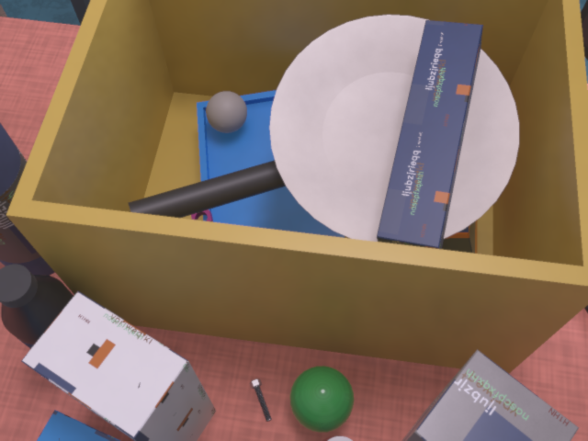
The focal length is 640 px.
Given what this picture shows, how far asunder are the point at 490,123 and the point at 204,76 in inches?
13.15

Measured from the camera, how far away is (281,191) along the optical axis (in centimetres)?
65.5

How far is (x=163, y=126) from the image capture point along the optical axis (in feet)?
2.42

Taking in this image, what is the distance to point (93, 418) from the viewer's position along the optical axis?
588 mm

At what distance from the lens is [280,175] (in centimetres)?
55.0

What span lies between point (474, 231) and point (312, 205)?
18.8 centimetres

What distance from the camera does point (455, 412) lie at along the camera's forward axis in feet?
1.29

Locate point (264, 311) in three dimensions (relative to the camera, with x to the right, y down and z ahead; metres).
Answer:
(-0.025, 0.077, 0.540)

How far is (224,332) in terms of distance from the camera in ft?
1.99

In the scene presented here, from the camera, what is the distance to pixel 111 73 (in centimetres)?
56.0

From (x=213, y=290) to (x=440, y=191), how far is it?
7.61 inches

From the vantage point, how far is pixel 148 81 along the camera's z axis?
2.171 ft

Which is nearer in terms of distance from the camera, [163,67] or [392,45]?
[392,45]

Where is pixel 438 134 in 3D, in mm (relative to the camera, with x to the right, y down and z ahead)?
(112, -66, 494)

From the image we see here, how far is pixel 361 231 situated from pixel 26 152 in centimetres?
42.1

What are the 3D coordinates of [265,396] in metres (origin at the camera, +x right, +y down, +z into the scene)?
(-0.027, 0.164, 0.596)

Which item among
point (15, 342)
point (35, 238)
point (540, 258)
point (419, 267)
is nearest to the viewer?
point (419, 267)

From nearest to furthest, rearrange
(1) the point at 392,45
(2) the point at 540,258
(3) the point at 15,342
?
(2) the point at 540,258, (1) the point at 392,45, (3) the point at 15,342

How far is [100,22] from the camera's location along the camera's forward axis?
0.52m

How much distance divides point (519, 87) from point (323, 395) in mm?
354

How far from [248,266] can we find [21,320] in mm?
186

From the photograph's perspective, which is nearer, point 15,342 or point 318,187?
point 318,187

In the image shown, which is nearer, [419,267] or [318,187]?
[419,267]
